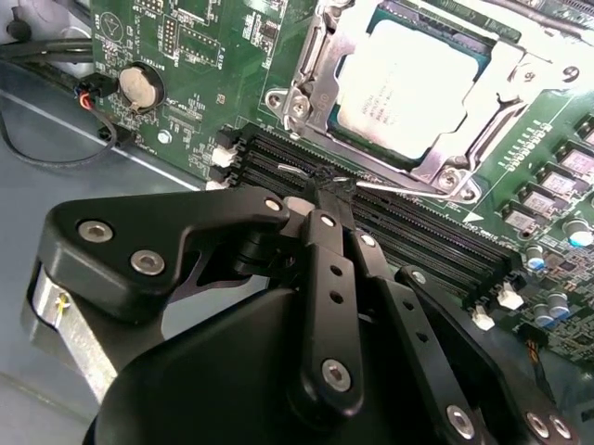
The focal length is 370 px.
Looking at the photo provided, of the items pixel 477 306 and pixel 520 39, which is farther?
pixel 477 306

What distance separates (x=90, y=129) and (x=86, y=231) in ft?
0.549

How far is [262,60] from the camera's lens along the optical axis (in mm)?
155

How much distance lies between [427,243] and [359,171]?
4.9cm

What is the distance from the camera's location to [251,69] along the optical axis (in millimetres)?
159

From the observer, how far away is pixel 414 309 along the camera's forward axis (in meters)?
0.094

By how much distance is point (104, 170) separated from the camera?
193mm

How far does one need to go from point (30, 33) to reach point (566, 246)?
0.976ft

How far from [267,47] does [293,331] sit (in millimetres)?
121

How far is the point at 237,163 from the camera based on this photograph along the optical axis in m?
0.174

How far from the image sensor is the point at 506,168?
0.147 m

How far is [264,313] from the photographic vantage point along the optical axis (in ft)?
0.257

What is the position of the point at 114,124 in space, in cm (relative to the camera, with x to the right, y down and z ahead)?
(-10.0, -5.3, 20.3)

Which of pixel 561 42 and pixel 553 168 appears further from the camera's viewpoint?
pixel 553 168

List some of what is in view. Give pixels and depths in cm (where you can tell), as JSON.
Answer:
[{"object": "thin wire locking lever", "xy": [408, 192]}, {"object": "silvery cpu cover", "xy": [483, 111], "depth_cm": 13.2}]

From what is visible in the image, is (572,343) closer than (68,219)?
No

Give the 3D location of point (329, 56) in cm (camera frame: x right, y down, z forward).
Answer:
(1.3, -6.2, 13.8)

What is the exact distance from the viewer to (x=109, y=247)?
70 millimetres
